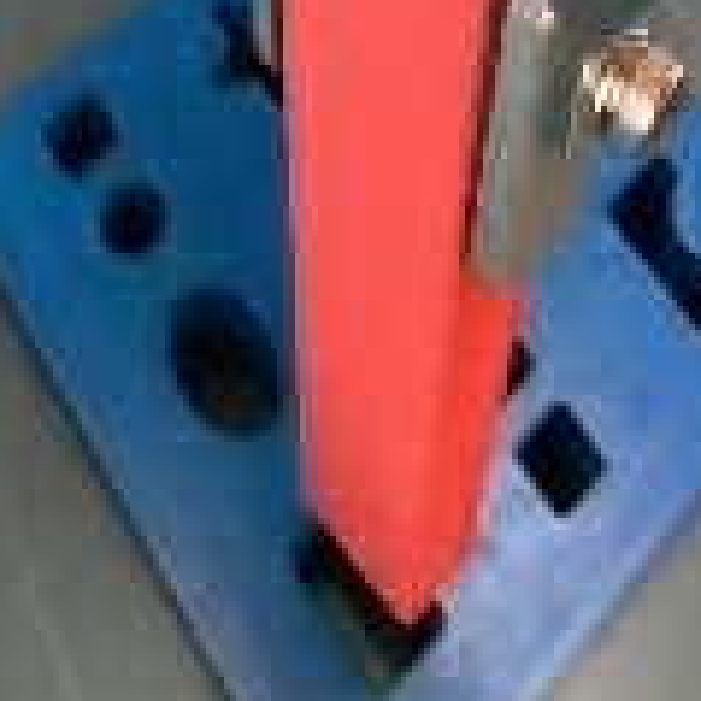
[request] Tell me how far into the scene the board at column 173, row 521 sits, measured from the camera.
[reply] 11.0 inches
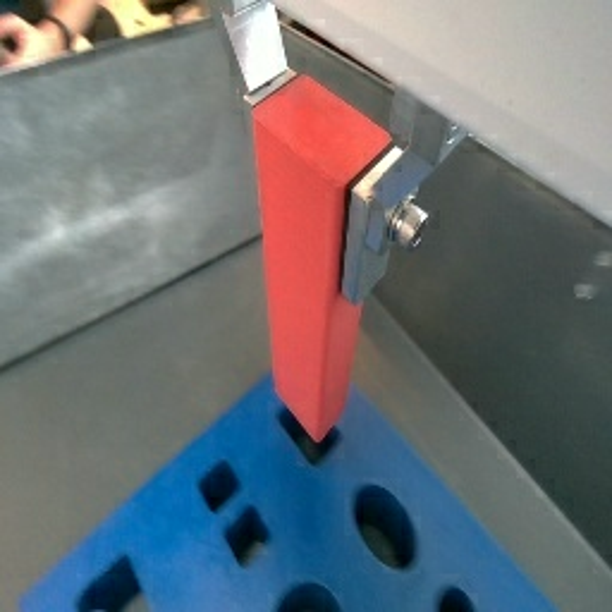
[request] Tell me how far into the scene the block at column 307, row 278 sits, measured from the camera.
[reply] 5.7 inches
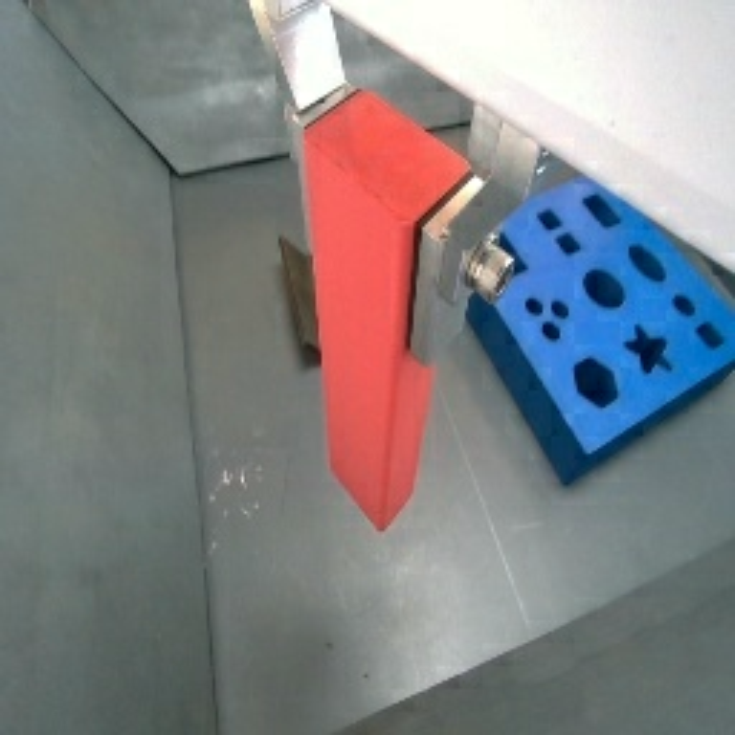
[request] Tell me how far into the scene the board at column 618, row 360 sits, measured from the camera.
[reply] 16.9 inches
